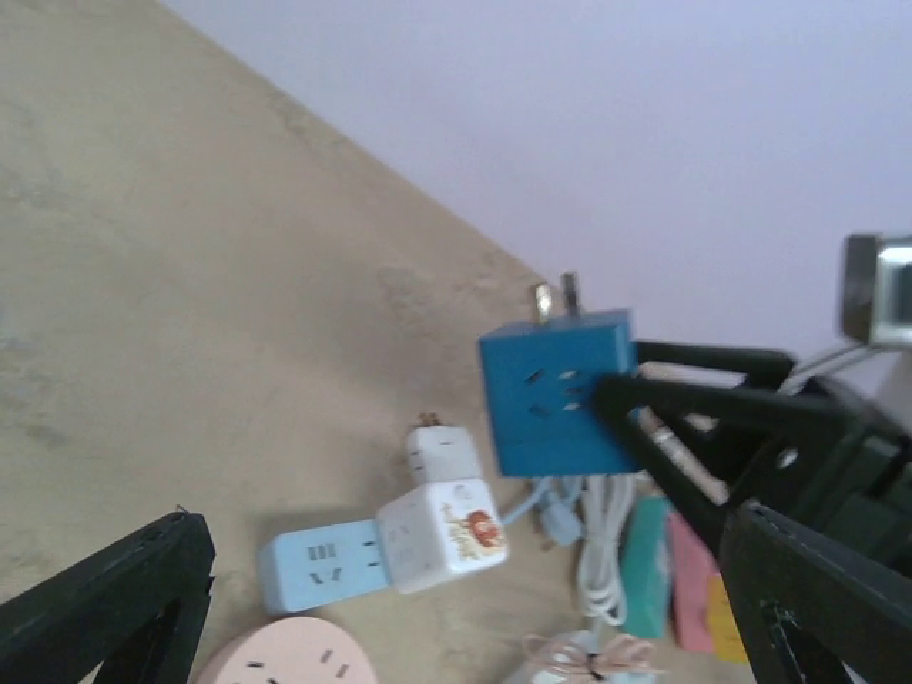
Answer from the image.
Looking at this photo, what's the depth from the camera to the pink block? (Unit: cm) 57.2cm
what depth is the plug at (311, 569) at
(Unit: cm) 32.3cm
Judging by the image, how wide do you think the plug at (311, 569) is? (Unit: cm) 4.4cm
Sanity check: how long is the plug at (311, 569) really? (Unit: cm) 7.4cm
